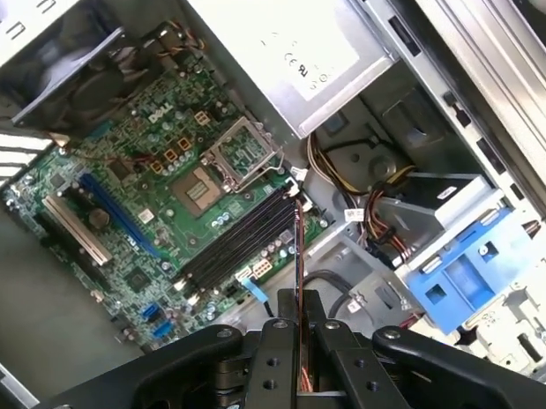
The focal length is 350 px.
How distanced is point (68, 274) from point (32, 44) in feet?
0.819

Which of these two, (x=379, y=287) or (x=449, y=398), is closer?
(x=449, y=398)

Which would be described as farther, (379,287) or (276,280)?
(276,280)

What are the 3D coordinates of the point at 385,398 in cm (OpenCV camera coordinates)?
(2.4, 4.1, 7.3)

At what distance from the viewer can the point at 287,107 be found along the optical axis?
0.712 ft

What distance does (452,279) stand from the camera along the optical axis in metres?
0.227

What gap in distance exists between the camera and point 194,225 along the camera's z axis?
0.366 m

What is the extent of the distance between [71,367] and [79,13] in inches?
10.56

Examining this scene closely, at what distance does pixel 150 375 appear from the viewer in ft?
0.284

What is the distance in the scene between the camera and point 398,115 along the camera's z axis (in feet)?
0.733

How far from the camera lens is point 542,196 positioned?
0.709ft

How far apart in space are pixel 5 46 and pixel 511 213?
0.314m

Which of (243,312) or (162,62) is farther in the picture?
(243,312)

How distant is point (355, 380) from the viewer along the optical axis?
81mm

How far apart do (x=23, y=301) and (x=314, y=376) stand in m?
0.290

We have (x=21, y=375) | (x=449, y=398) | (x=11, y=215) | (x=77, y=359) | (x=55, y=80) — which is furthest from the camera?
(x=11, y=215)

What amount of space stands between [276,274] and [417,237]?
15.7cm

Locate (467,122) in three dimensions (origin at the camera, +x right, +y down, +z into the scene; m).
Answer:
(0.121, -0.051, 0.214)

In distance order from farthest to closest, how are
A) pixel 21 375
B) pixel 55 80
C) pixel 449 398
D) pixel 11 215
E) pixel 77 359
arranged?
pixel 11 215
pixel 77 359
pixel 21 375
pixel 55 80
pixel 449 398

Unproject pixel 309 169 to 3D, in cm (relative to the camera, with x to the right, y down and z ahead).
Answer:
(3.9, -3.7, 37.4)

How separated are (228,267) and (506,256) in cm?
24.7

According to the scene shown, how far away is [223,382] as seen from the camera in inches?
4.07

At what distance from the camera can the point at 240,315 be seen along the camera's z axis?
0.392m
